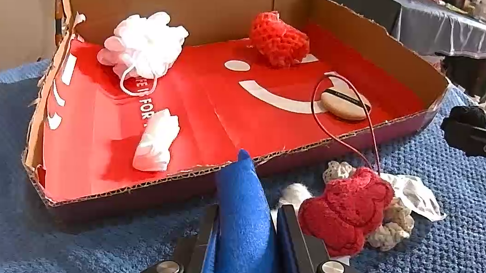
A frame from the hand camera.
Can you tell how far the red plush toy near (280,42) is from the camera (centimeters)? 32.8 centimeters from the camera.
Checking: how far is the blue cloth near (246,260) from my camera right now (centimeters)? The camera is 8.8 centimeters from the blue cloth near (246,260).
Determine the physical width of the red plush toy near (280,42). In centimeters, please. I'd put it at 5.1 centimeters.
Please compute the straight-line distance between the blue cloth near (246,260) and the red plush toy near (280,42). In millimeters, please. Estimated: 291 millimeters.
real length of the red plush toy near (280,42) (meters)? I'd guess 0.078 meters.
